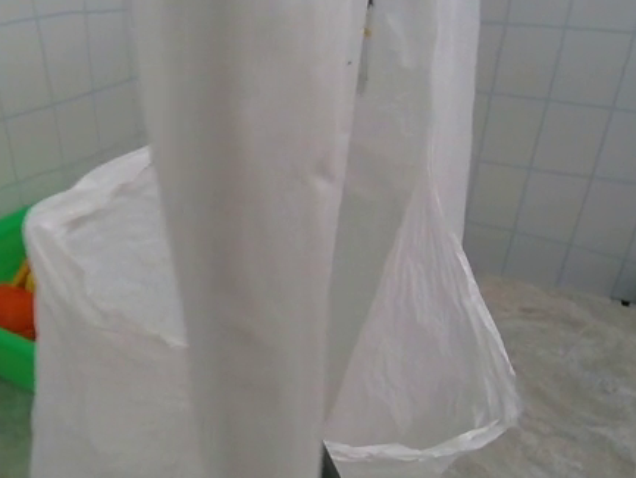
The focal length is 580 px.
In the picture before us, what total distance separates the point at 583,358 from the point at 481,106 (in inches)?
12.77

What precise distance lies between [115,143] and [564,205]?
1.971 ft

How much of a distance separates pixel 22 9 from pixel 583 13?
2.011ft

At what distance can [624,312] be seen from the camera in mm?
677

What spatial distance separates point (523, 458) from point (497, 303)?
228 mm

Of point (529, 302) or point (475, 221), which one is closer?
point (529, 302)

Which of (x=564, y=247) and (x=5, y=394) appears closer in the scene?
(x=5, y=394)

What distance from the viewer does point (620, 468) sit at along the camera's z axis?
1.573 ft

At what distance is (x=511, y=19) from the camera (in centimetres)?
68.4

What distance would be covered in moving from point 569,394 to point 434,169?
0.439 metres

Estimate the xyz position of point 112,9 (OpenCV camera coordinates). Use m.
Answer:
(-0.265, -0.294, 0.727)

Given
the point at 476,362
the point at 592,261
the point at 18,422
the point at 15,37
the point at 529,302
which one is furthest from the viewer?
the point at 592,261

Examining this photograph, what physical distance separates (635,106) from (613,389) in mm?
321

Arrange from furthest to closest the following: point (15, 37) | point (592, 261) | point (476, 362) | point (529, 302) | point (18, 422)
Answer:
1. point (592, 261)
2. point (529, 302)
3. point (15, 37)
4. point (18, 422)
5. point (476, 362)

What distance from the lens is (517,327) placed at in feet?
2.106

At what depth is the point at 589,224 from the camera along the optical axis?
74.8 cm

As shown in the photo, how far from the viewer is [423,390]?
181 mm

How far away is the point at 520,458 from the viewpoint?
1.579 feet

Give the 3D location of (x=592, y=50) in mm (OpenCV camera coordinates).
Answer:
(306, -209, 667)

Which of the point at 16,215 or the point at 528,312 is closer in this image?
the point at 16,215

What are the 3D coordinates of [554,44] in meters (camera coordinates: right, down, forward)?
(0.269, -0.221, 0.679)

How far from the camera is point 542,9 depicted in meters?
0.668

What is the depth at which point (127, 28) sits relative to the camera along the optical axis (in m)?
0.760
